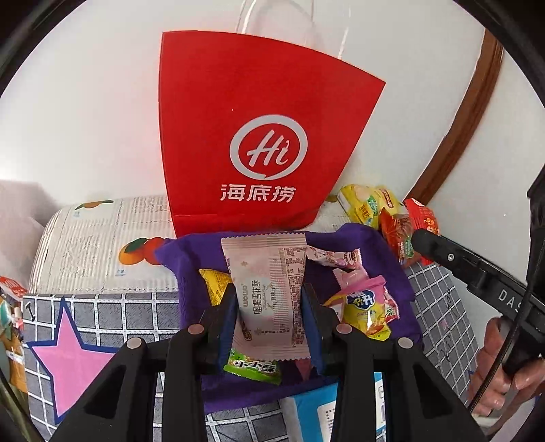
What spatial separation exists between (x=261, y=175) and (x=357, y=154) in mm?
281

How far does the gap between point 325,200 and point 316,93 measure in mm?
291

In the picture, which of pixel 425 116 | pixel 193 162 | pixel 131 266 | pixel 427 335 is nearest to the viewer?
pixel 193 162

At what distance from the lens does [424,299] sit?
0.32 m

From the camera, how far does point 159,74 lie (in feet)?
0.37

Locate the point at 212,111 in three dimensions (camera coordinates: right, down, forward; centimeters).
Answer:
(-5.0, -11.1, 15.7)

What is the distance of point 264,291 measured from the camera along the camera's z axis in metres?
0.11

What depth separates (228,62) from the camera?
0.12m

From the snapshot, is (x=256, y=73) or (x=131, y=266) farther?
(x=131, y=266)

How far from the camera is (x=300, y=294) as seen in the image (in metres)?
0.11

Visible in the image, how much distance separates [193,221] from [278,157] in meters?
0.14

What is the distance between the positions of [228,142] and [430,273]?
0.49 metres

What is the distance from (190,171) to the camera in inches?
8.18

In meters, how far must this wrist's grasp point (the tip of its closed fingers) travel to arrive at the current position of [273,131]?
0.15

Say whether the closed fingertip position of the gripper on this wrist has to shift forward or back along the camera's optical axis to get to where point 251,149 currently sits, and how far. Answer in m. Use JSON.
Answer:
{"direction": "forward", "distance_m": 0.071}

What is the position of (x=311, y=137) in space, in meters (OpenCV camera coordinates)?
(0.046, -0.106, 0.203)

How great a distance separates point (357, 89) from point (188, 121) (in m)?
0.17

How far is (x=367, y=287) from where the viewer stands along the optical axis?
240 millimetres

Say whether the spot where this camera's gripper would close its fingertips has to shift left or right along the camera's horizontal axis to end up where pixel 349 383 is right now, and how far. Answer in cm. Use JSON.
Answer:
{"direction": "right", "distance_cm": 2.4}

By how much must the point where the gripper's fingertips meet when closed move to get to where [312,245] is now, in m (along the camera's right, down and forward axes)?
(0.066, -0.021, 0.181)

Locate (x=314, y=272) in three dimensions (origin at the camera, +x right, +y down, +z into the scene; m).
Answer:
(0.067, 0.053, 0.299)

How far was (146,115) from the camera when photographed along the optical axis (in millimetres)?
225

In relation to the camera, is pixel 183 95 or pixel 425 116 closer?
pixel 183 95

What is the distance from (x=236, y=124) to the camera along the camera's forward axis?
0.574 ft

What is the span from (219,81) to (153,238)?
240 millimetres

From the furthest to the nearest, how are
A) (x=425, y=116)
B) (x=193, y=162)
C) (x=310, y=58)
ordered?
(x=425, y=116) > (x=193, y=162) > (x=310, y=58)

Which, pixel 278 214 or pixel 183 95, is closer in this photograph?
pixel 183 95
